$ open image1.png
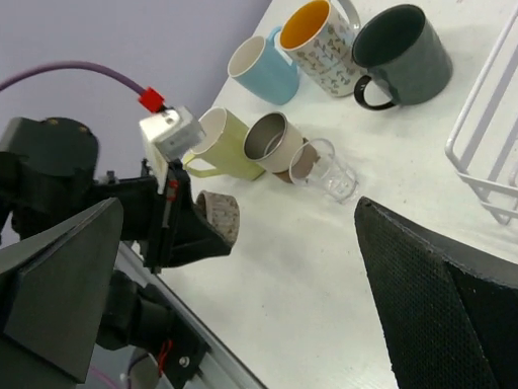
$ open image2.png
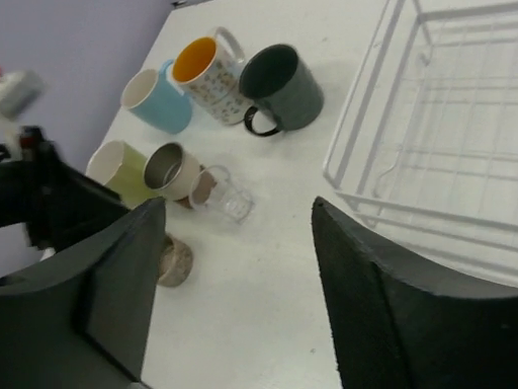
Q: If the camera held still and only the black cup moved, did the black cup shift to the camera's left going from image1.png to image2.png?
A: yes
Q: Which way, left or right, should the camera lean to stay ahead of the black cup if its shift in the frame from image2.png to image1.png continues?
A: right
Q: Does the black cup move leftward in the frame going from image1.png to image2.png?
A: yes
